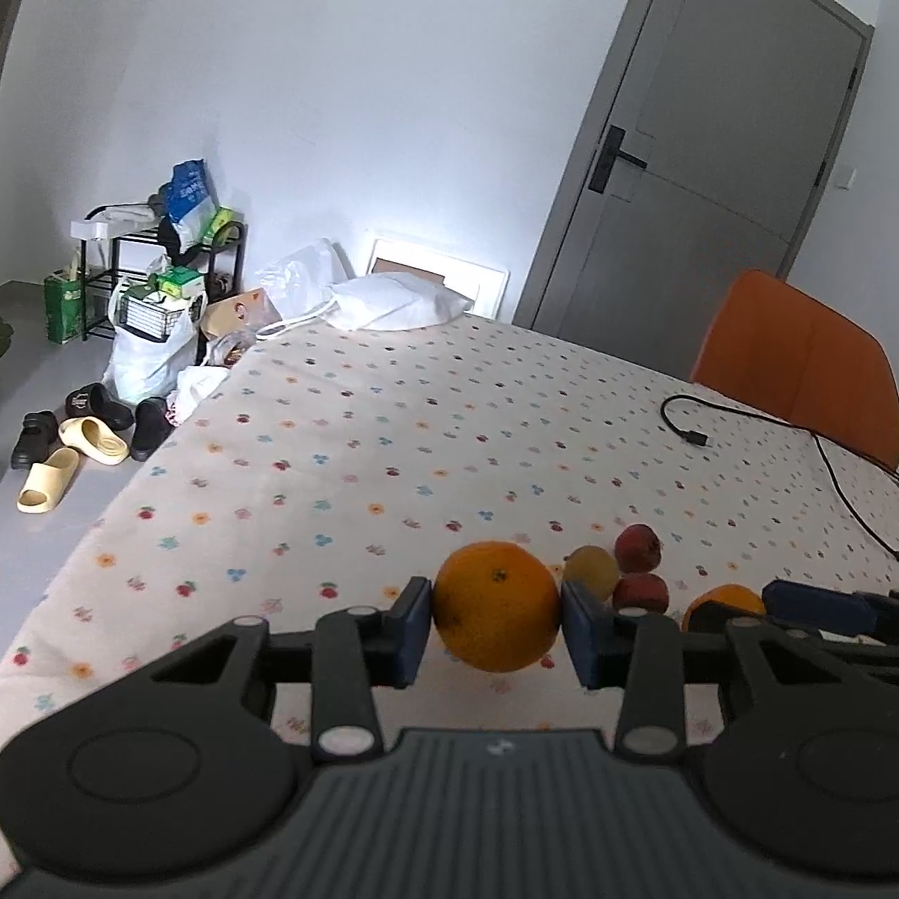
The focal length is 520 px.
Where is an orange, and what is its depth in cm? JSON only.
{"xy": [496, 599], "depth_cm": 13.1}
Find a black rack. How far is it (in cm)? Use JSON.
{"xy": [232, 234], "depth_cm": 145.3}
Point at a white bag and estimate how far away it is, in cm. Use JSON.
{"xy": [143, 369], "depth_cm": 125.8}
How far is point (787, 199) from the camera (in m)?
1.447
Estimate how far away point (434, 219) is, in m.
1.545
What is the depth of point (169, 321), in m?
1.234
